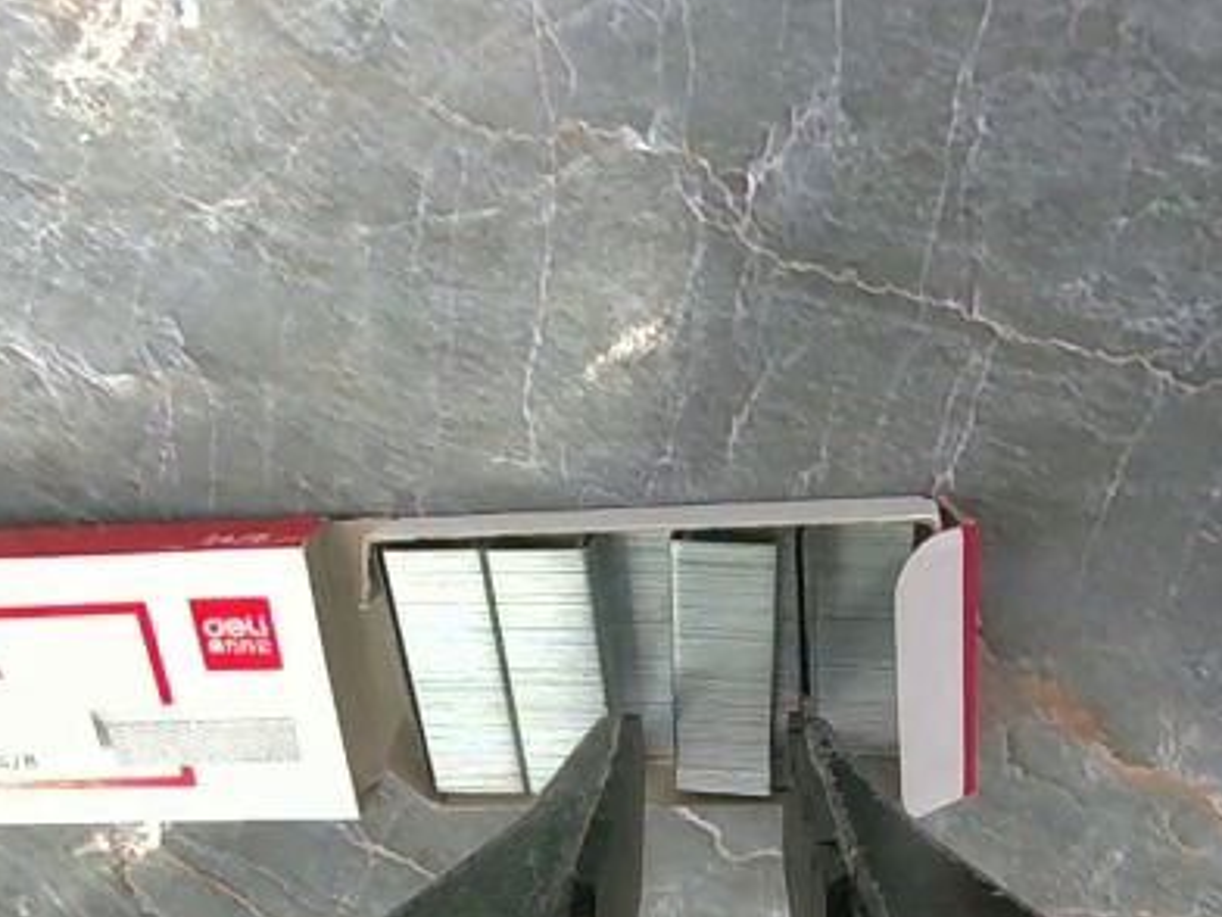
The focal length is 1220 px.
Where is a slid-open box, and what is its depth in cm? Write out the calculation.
Location: (141, 672)
Edge pixels: (362, 519), (365, 787)
Apparent size = √((365 - 362)² + (787 - 519)²) = 268 px
Actual size ≈ 3.6 cm
Depth = focal length × actual size / apparent size = 1220 × 3.6 / 268 = 16.4 cm
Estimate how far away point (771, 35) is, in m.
0.122
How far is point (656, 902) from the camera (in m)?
0.179
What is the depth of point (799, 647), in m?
0.154
